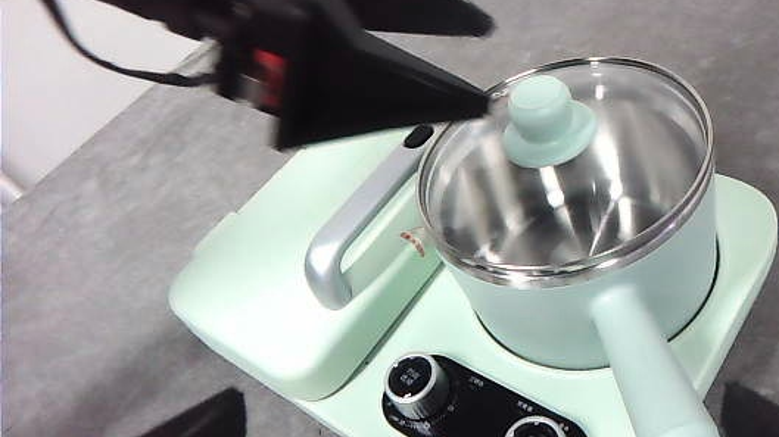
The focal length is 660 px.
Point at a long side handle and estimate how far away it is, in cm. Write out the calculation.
Position in the image: (675, 430)
Edges: (623, 398), (680, 365)
Size in the image = sqrt((680 - 623)^2 + (398 - 365)^2) = 66 px
Real size: about 2.9 cm
Distance from the camera = focal length * real size / size in the image = 660 * 2.9 / 66 = 29.0 cm
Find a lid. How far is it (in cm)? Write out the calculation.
Position in the image: (586, 162)
Edges: (426, 223), (709, 118)
Size in the image = sqrt((709 - 426)^2 + (223 - 118)^2) = 302 px
Real size: about 15.1 cm
Distance from the camera = focal length * real size / size in the image = 660 * 15.1 / 302 = 33.0 cm
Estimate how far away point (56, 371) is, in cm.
58.4
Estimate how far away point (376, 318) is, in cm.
41.3
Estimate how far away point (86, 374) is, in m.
0.569
